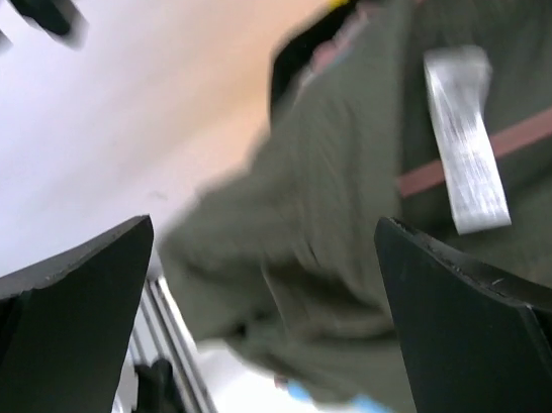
the spot at [159, 159] depth (mm): 664
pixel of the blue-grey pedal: not in the image
the white label camera distance (mm): 221
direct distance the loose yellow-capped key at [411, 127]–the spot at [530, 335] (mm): not found
